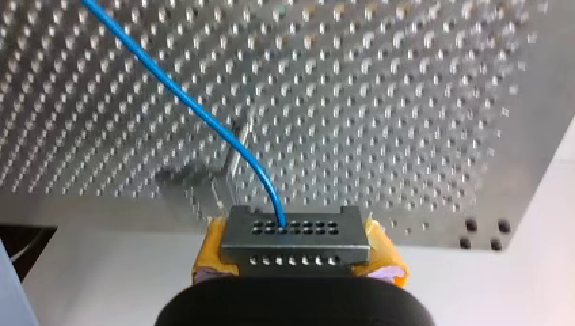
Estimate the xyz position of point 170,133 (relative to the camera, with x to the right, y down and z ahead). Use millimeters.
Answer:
(-106, -36, 363)

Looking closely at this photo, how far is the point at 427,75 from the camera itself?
0.292 m

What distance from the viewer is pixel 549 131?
0.313 metres

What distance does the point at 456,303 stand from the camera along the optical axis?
2.885 ft

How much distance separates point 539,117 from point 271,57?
203mm

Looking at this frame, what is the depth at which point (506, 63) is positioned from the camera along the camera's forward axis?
0.278 meters

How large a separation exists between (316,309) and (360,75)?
24.7 centimetres

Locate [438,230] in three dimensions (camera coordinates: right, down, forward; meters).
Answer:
(0.151, 0.056, 0.412)

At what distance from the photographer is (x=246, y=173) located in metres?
0.385

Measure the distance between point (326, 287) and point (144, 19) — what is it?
0.268 metres

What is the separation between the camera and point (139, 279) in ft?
3.089

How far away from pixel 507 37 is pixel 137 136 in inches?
11.91

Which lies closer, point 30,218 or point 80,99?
point 80,99

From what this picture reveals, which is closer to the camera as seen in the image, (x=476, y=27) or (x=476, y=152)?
(x=476, y=27)

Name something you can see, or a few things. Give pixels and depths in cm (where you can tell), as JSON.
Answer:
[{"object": "blue cable", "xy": [189, 98]}, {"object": "perforated table", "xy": [379, 102], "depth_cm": 31.5}, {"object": "dark grey connector", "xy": [296, 239], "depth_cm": 11.5}]

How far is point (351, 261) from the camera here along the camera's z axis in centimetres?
11.4

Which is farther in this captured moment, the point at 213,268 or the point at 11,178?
the point at 11,178

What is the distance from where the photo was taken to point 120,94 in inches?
13.31
